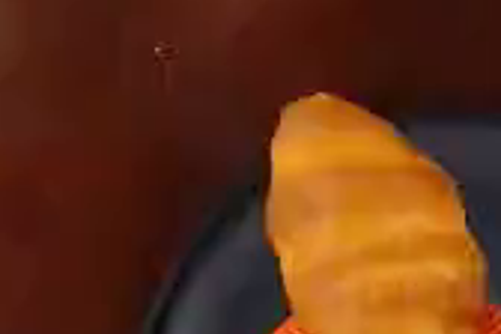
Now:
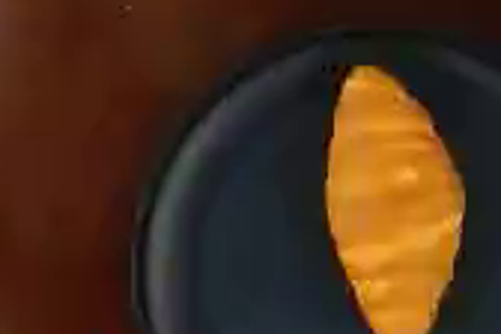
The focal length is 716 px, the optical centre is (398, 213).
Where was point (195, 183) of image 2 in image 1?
[222, 285]
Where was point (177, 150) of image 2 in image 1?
[204, 243]
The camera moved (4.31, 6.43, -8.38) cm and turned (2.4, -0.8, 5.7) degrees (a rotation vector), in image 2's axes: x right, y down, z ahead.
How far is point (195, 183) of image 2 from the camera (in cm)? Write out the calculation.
Match in image 1: (222, 285)
Lens distortion: small
With the camera's turn undone = (222, 285) rotated by (-2.4, 0.8, -5.7) degrees = (241, 332)
Disparity in y = 332 − 183 = 149 px
Pixels from centre = 332 − 213 = 119 px
Depth = (focal length × move down − pixels from centre × move ahead) / disparity = (716 × 6.43 − 119 × (-8.38)) / 149 = (4603.88 − (-997.22)) / 149 = 5601.1 / 149 = 37.6 cm
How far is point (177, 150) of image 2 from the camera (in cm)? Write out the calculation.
Match in image 1: (204, 243)
Lens distortion: small
With the camera's turn undone = (204, 243) rotated by (-2.4, 0.8, -5.7) degrees = (219, 292)
Disparity in y = 292 − 150 = 142 px
Pixels from centre = 292 − 213 = 79 px
Depth = (focal length × move down − pixels from centre × move ahead) / disparity = (716 × 6.43 − 79 × (-8.38)) / 142 = (4603.88 − (-662.02)) / 142 = 5265.9 / 142 = 37.1 cm
